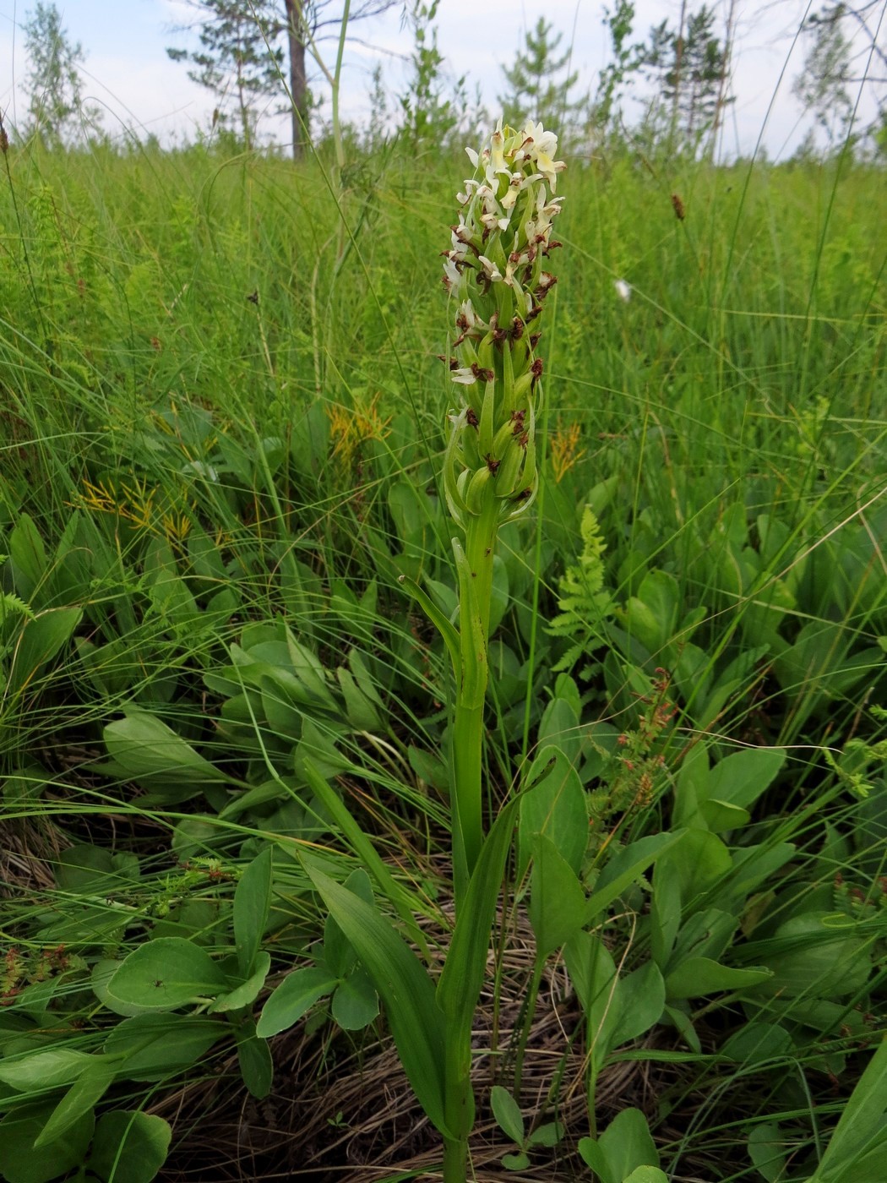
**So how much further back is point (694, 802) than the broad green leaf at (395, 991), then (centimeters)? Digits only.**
10.4

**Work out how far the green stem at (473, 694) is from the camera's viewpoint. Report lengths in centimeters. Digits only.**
32.1

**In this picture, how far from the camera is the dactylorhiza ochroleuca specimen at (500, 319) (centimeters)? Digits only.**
29.2

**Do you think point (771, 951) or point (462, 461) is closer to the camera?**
point (462, 461)

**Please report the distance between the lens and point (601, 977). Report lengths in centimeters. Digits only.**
39.9

